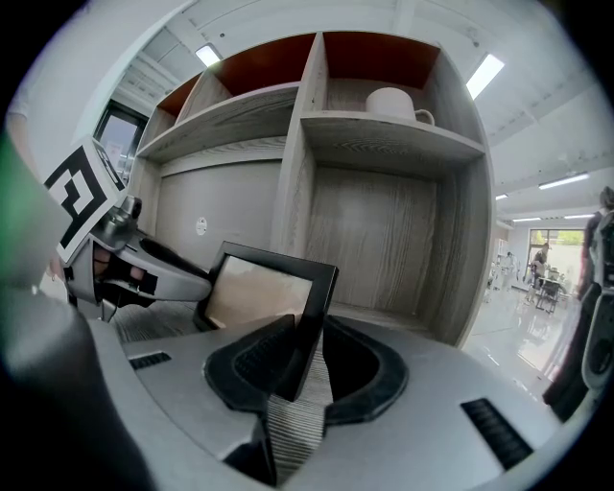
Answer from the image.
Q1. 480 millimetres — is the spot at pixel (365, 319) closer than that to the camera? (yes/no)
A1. yes

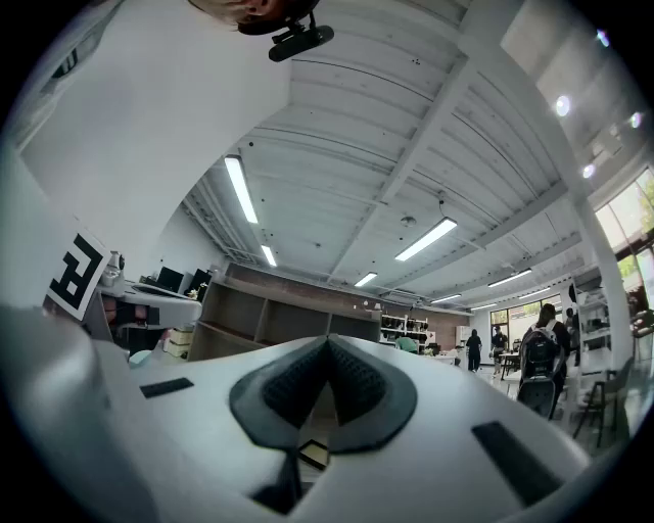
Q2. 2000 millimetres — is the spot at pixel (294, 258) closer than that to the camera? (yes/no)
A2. no

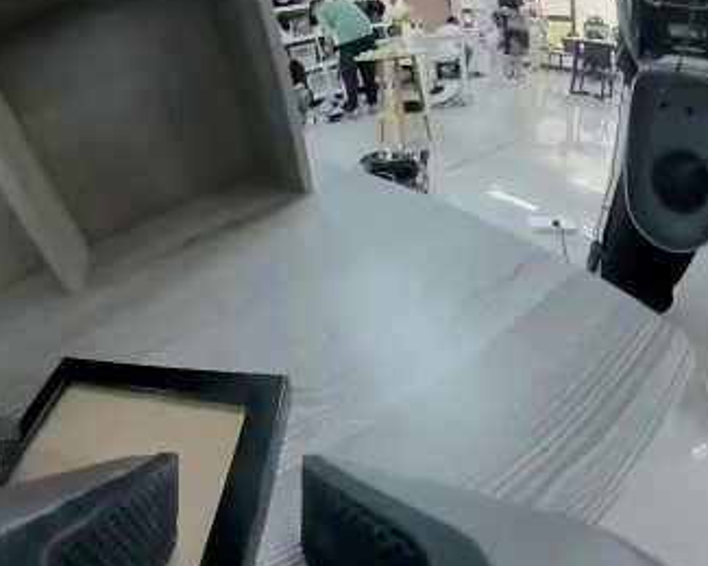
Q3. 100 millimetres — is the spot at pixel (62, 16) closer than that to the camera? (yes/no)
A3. no

